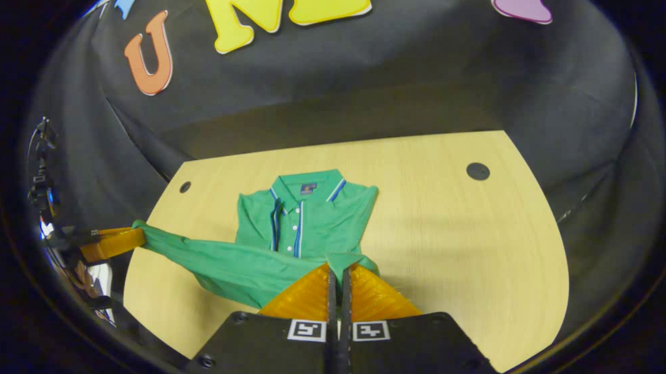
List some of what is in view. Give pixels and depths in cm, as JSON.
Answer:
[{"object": "shirt", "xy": [307, 218], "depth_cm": 42.2}]

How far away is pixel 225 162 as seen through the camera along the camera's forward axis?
2.147 feet

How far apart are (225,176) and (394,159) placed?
0.49 metres

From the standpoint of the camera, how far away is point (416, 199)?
39.6 centimetres

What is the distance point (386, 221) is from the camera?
0.38m

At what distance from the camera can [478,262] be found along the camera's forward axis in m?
0.27

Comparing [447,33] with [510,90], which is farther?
[510,90]

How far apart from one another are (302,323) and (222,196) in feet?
1.83

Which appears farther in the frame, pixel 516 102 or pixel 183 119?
pixel 183 119

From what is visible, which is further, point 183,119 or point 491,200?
point 183,119

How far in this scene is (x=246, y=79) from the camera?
395 millimetres

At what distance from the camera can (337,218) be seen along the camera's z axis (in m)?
0.41

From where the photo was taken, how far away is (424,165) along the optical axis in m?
0.45

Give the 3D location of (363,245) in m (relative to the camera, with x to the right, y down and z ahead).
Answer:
(0.053, 0.116, 0.361)

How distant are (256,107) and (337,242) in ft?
1.27

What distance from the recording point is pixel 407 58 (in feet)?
0.97

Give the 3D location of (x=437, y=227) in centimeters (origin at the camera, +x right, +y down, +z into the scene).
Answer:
(18.3, 8.4, 34.4)

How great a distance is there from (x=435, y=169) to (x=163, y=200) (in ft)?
2.84
